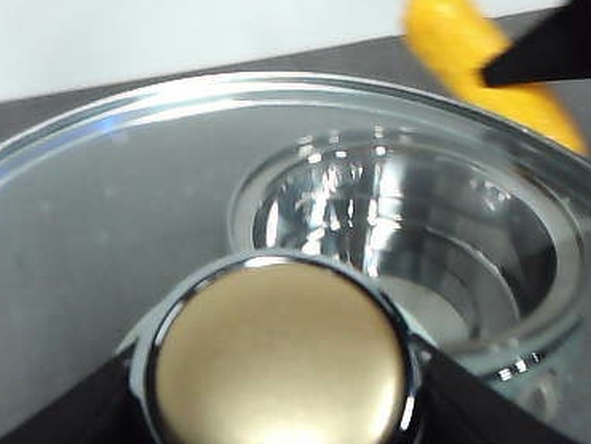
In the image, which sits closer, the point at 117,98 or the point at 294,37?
the point at 117,98

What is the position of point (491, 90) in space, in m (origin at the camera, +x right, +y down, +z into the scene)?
(0.110, -0.074, 0.410)

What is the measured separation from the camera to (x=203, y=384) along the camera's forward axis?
99 millimetres

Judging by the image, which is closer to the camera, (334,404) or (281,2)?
(334,404)

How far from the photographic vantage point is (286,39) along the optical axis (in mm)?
928

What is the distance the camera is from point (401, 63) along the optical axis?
3.003 feet

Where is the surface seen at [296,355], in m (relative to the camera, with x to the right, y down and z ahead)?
(0.000, 0.019, 0.102)

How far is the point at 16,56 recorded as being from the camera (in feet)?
2.645

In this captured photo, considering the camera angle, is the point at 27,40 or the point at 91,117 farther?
the point at 27,40

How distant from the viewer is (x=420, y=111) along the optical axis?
24.5 centimetres

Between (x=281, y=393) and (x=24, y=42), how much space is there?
795 mm

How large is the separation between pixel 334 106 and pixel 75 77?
0.670 meters

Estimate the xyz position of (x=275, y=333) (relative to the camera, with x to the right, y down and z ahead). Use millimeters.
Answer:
(-3, 16, 104)

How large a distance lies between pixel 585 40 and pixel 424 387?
0.312 metres

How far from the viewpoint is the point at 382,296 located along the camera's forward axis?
0.111m

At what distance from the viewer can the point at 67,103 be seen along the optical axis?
0.835m

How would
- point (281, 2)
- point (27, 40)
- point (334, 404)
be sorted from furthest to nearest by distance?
point (281, 2), point (27, 40), point (334, 404)

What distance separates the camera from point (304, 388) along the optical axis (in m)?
0.099

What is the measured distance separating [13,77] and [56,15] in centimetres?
9.1

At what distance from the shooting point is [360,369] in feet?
0.331

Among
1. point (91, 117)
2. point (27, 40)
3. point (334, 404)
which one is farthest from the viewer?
point (27, 40)

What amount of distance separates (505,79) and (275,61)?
1.808 feet
